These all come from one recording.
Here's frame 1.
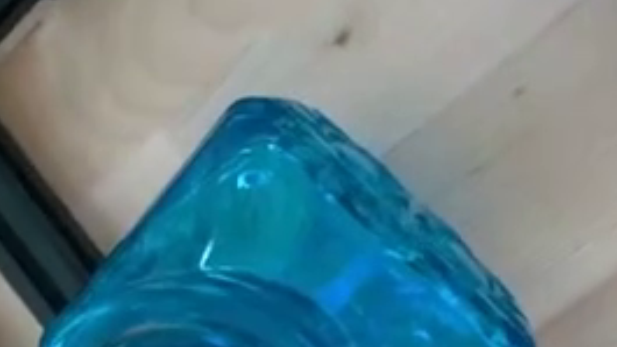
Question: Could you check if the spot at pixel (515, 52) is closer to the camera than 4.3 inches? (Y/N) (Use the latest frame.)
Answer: N.

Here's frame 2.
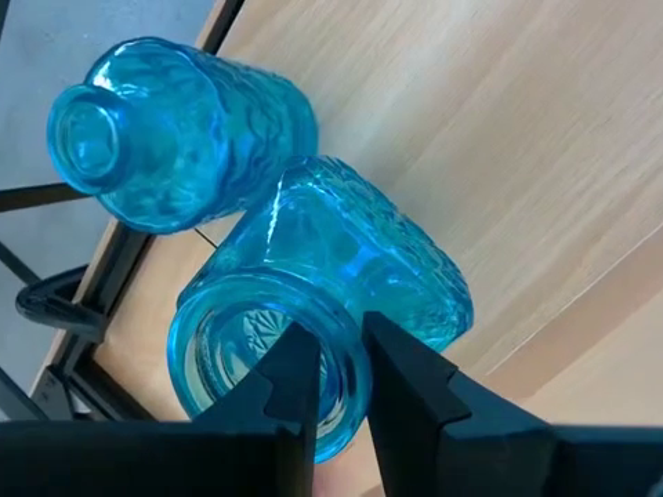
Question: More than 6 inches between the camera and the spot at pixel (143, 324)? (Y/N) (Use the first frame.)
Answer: N.

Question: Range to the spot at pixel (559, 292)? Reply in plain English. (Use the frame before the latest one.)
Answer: The camera is separated from the spot at pixel (559, 292) by 8.0 inches.

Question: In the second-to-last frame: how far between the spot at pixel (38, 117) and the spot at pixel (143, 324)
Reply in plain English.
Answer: The vector from the spot at pixel (38, 117) to the spot at pixel (143, 324) has a length of 5.3 inches.

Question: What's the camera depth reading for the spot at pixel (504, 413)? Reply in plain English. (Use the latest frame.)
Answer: The depth of the spot at pixel (504, 413) is 2.5 inches.

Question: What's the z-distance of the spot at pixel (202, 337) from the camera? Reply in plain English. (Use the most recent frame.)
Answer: The scene depth at the spot at pixel (202, 337) is 4.0 inches.

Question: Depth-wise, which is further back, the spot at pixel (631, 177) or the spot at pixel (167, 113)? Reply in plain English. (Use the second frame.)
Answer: Comparing the spot at pixel (631, 177) with the spot at pixel (167, 113), the object at greater depth is the spot at pixel (631, 177).

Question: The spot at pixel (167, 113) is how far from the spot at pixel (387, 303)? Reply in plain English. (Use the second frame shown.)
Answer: The distance separating the spot at pixel (387, 303) and the spot at pixel (167, 113) is roughly 3.2 inches.

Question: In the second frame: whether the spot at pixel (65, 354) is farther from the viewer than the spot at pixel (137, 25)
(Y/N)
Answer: N.

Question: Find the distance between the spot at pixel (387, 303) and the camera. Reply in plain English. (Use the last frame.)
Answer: The photo places the spot at pixel (387, 303) at a depth of 4.6 inches.

